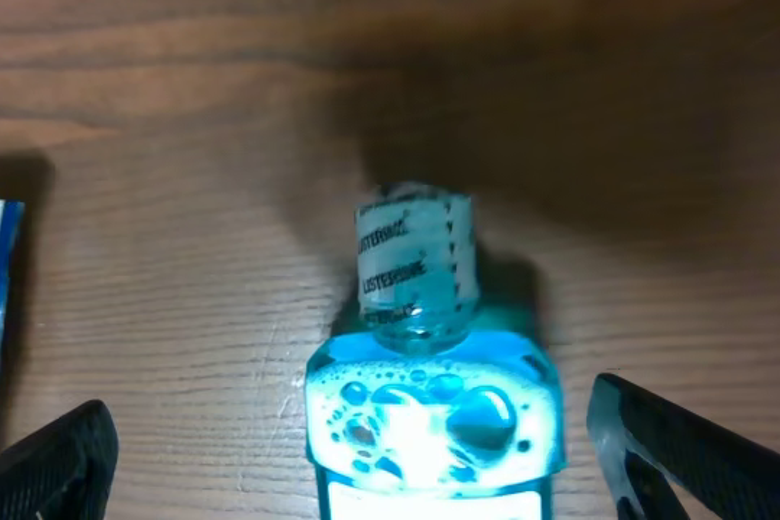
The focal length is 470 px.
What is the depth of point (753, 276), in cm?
13.2
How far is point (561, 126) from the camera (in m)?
0.136
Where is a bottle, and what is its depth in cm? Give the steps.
Pixel: (435, 395)
Edge pixels: (317, 351), (542, 351)
Span in the image = 542 − 317 = 225 px
Real span ≈ 6.0 cm
Distance = focal length × real span ÷ span in the image = 470 × 6.0 ÷ 225 = 12.5 cm
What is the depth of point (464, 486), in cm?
11.5
